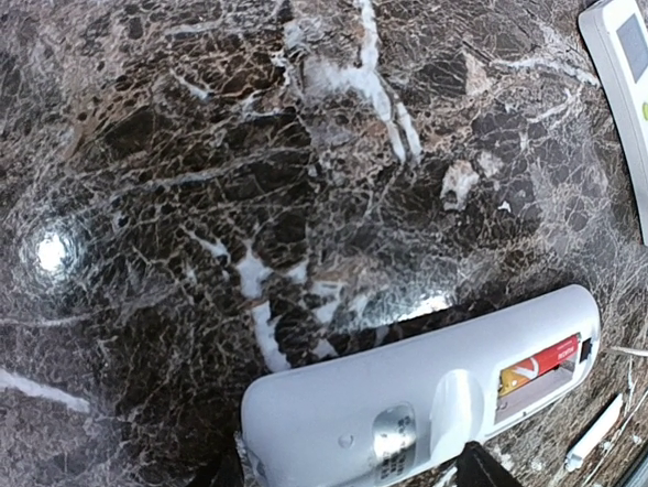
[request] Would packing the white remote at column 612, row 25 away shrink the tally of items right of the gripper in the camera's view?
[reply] yes
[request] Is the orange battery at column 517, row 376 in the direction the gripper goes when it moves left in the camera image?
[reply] no
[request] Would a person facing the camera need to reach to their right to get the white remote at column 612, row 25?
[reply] no
